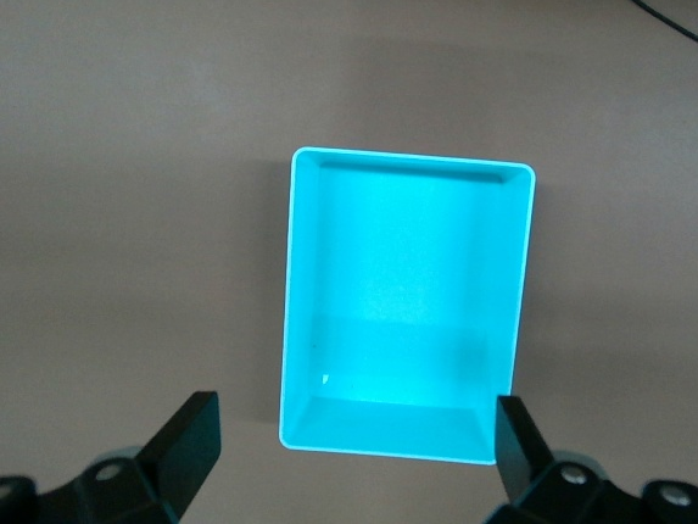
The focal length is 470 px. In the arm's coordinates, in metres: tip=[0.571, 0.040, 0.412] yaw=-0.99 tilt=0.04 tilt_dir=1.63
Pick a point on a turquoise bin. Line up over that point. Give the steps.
Turquoise bin: pixel (407, 244)
Where the gripper would land: (392, 249)
Gap right in the picture ~ 0.018 m
Gap up in the picture ~ 0.006 m
Picture right, in the arm's axes = (cos(yaw), sin(yaw)) = (cos(-0.99), sin(-0.99)) = (0.549, -0.836)
Picture up, in the arm's axes = (-sin(yaw), cos(yaw)) = (0.836, 0.549)
Move = gap right * picture right + gap up * picture up = 0.018 * (0.549, -0.836) + 0.006 * (0.836, 0.549) = (0.015, -0.012) m
New position = tip + move = (0.571, 0.040) + (0.015, -0.012) = (0.586, 0.028) m
Length of the move = sqrt(0.015**2 + (-0.012)**2) = 0.019 m
Lined up already (within 0.02 m)? 0.019 < 0.02, so yes
